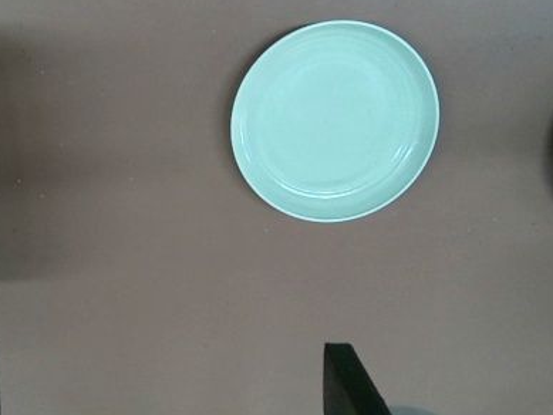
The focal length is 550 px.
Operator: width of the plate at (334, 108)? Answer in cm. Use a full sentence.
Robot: The width across the plate at (334, 108) works out to 20.0 centimetres.
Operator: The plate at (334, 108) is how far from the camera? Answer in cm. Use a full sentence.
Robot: The plate at (334, 108) sits 53.7 centimetres from the camera.
